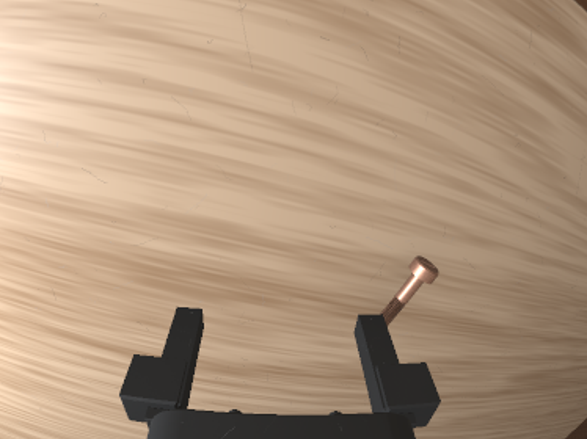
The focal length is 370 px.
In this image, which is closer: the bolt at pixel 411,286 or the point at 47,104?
the point at 47,104
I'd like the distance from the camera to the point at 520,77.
around 0.147 meters
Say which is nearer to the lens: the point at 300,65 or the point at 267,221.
the point at 300,65
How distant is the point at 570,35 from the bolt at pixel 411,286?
around 0.157 meters
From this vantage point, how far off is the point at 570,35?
around 0.138 meters
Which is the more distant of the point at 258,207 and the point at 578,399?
the point at 578,399
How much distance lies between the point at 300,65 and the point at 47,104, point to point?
around 0.109 meters
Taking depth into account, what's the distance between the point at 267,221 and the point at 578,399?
around 0.431 meters
